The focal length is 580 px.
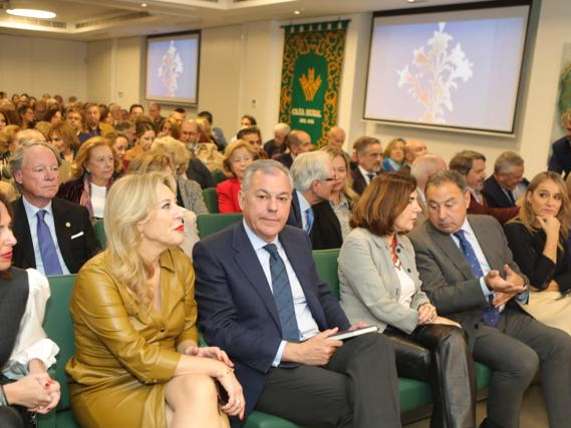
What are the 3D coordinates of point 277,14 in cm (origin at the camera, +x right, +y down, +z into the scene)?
(-14, -343, 993)

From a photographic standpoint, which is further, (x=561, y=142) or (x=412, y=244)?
(x=561, y=142)

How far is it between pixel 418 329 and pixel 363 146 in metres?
3.05

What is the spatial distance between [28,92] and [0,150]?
46.8 ft

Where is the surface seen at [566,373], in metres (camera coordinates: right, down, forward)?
(1.35, 0.77, 2.84)

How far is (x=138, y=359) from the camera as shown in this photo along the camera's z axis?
1.85 metres

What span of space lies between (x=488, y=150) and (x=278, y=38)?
4.75 metres

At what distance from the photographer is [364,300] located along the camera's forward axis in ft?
8.72

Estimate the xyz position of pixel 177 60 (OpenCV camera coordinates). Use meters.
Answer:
(-2.55, -3.60, 13.49)

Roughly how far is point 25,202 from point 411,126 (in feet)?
22.1

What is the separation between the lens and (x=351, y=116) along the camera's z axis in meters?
9.45

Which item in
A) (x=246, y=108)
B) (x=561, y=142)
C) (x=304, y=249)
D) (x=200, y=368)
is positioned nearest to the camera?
(x=200, y=368)

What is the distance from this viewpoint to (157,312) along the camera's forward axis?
2.03 meters

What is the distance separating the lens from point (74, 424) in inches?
79.1

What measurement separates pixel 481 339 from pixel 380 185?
0.88 metres

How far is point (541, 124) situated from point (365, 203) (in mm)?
5008

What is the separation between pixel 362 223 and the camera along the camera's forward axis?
279cm

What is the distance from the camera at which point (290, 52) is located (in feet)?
34.3

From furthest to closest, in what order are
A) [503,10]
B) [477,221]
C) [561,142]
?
[503,10] > [561,142] > [477,221]

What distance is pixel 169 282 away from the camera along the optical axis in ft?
6.89

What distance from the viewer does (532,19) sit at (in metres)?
7.12

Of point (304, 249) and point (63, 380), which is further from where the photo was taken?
point (304, 249)
